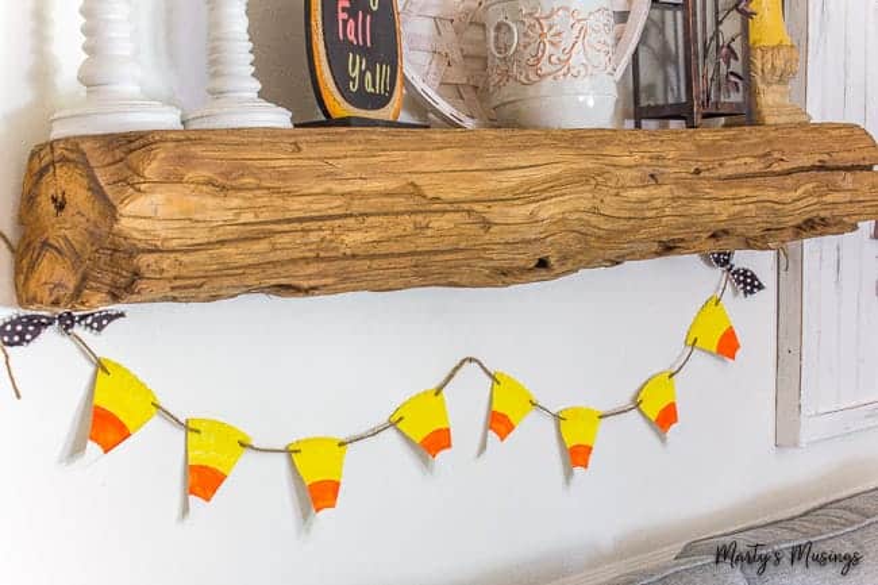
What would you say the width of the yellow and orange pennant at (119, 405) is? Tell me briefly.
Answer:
I'd put it at 0.10 m.
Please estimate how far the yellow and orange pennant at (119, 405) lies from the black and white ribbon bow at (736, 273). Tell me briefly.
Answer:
My estimate is 1.35 m.
